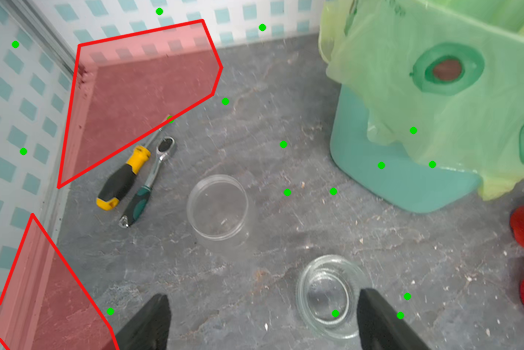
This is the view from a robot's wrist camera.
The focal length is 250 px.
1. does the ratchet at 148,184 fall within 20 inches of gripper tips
Yes
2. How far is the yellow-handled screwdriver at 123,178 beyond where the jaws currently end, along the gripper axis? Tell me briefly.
I'd say 10.9 inches.
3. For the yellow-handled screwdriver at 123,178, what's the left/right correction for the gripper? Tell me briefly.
About 8.4 inches to the left.
